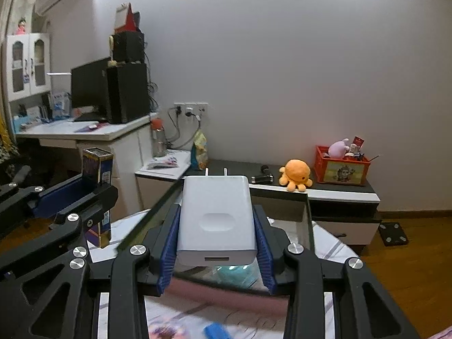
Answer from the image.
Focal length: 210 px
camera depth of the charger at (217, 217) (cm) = 10.5
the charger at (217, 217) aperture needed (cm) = 3.8
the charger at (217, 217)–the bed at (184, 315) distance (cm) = 20.9
